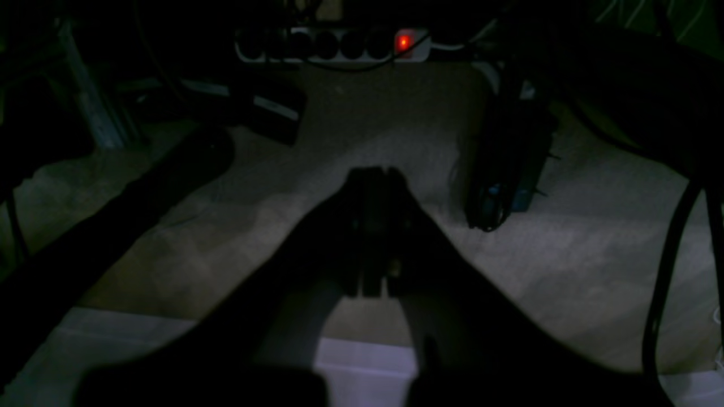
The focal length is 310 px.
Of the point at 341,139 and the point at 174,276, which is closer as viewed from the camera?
the point at 341,139

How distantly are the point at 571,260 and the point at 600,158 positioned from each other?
0.261 m

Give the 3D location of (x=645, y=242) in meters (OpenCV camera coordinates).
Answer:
(0.620, 0.081, 0.680)

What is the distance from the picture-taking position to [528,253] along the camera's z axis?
730 mm

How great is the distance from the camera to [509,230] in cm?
70.3

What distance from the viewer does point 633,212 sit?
2.122 ft

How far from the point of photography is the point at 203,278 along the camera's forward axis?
2.981ft

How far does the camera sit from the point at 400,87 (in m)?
0.570

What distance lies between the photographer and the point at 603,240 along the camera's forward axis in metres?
0.690

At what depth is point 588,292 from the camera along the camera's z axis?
2.537 feet

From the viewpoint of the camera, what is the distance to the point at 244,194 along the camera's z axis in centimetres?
73.3

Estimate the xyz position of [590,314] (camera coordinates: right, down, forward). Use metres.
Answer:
(0.591, 0.287, 0.812)

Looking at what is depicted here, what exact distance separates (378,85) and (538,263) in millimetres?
562

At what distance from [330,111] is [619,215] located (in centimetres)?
64.8

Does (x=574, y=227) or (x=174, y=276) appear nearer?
(x=574, y=227)

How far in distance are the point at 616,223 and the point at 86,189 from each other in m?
1.215

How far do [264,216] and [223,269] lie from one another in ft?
0.813

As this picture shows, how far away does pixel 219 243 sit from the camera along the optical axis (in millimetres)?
827

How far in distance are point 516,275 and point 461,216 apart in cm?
23.3

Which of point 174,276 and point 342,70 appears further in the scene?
point 174,276

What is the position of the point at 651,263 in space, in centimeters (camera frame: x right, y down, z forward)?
(66.2, 13.3, 70.8)
